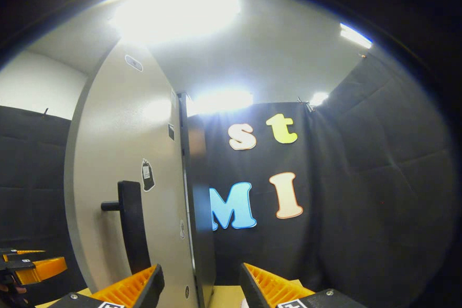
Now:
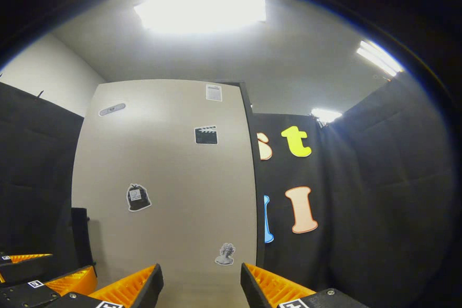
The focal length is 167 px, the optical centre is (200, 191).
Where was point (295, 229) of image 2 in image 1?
[279, 214]
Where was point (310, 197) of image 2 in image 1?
[294, 183]
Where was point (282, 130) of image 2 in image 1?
[267, 119]
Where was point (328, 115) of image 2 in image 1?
[315, 99]
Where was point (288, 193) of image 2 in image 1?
[271, 179]
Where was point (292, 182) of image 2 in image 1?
[276, 169]
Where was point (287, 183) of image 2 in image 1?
[271, 170]
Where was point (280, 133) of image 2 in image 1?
[265, 122]
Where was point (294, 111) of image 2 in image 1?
[281, 99]
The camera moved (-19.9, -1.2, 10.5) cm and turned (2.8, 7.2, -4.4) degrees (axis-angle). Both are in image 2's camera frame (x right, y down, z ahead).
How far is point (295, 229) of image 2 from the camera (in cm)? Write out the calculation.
Same point in image 1: (279, 214)
Lens distortion: too large to triangulate
Depth by eye ≈ 77.3 cm
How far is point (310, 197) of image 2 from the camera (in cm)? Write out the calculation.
Same point in image 1: (294, 183)
Lens distortion: too large to triangulate
Depth by eye ≈ 82.8 cm
